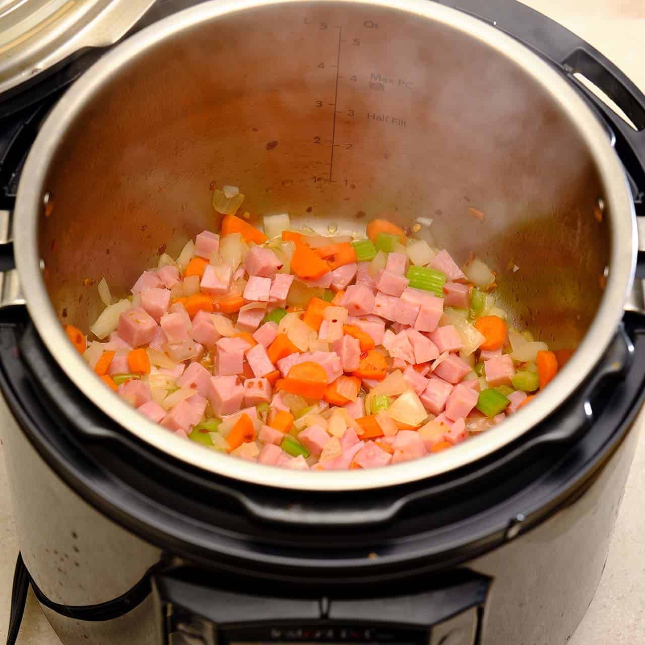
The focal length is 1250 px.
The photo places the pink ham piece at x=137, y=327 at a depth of 0.517 meters.
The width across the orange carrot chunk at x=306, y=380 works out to 0.017 meters.
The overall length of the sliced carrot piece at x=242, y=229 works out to 0.022 meters.
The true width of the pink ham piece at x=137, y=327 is 0.015 meters.
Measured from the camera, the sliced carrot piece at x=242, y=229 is 0.563 meters away.
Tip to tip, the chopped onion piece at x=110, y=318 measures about 0.022 meters.
